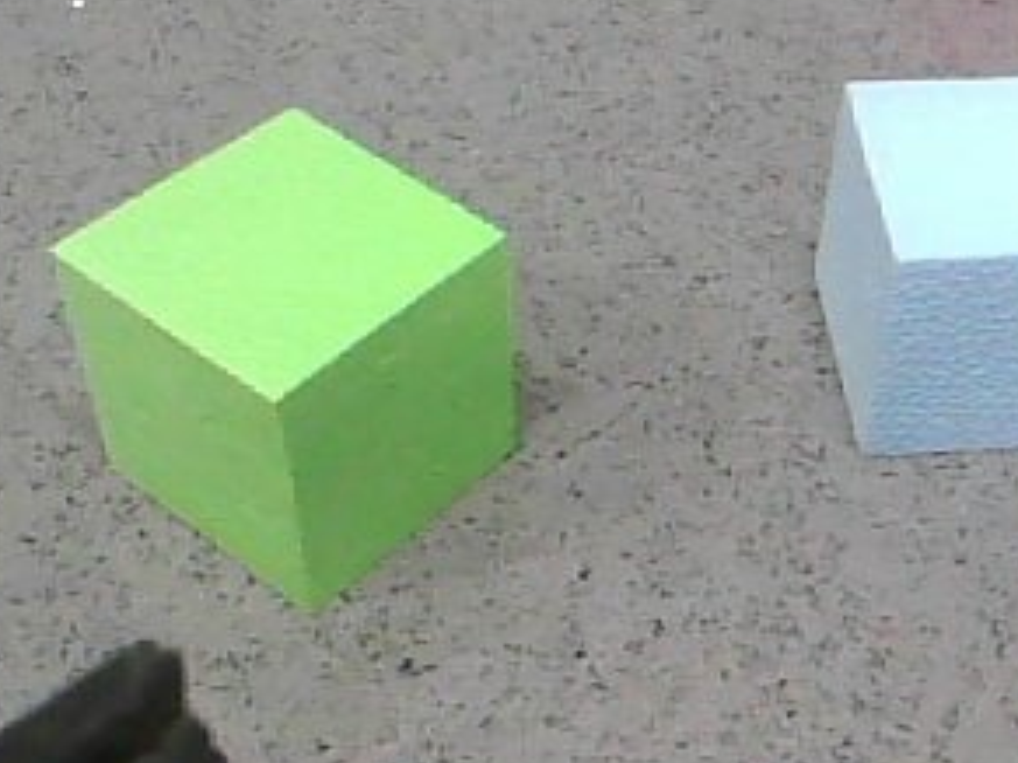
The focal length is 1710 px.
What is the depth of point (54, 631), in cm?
33.4
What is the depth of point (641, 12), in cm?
49.5
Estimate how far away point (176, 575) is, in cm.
34.5
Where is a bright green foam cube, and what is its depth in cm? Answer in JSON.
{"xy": [292, 316], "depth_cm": 31.1}
